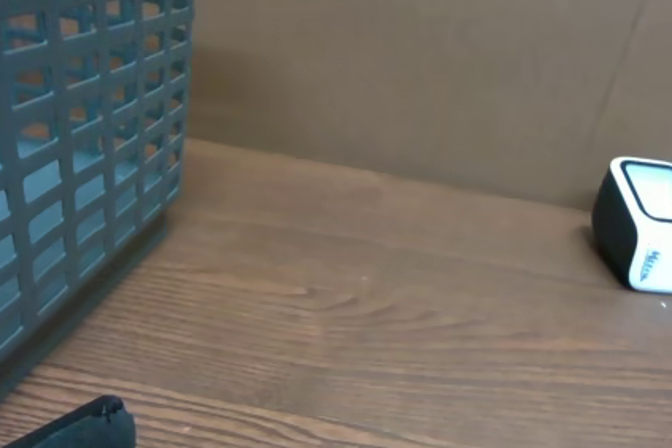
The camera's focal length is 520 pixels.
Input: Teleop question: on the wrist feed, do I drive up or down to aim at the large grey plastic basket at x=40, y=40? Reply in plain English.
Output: For pointing at the large grey plastic basket at x=40, y=40, the required shift in the wrist image is up.
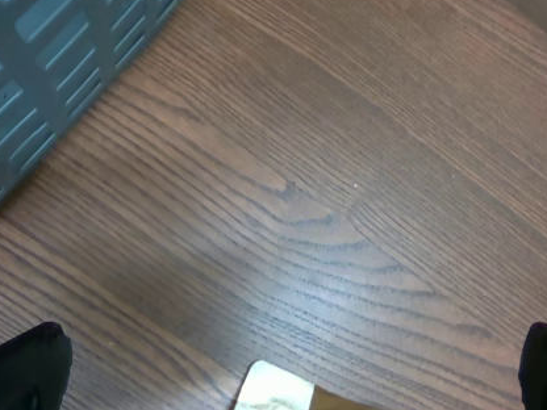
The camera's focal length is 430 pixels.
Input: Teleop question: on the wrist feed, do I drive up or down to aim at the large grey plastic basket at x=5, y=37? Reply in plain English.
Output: For pointing at the large grey plastic basket at x=5, y=37, the required shift in the wrist image is up.
